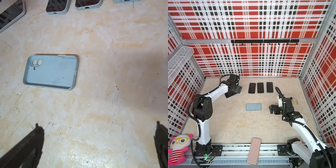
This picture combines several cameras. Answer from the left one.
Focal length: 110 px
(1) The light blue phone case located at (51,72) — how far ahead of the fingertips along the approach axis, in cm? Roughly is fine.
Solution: 18 cm ahead.
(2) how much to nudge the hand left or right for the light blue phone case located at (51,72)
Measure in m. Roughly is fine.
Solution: Around 0.11 m left.
